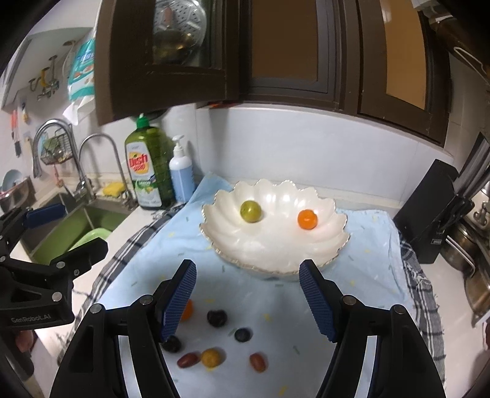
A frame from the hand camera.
Question: Need depth of the blueberry from the camera. Tell me briefly.
Answer: Its depth is about 21.2 cm.

Question: From the camera's point of view, is the yellow fruit at (x=210, y=357) or the light blue cloth farther away? Tell me briefly.
Answer: The light blue cloth is farther.

Question: Measure the light blue cloth at (x=275, y=306) to the small orange fruit at (x=307, y=219), straight line. Tell me briefly.
Answer: Around 19.8 cm, point to point.

Question: The small orange fruit at (x=307, y=219) — how wide is it in reality? Tell me briefly.
Answer: Approximately 4.5 cm.

Question: Give me the width of the green fruit at (x=250, y=211), please. Tell me briefly.
Answer: 4.7 cm or so.

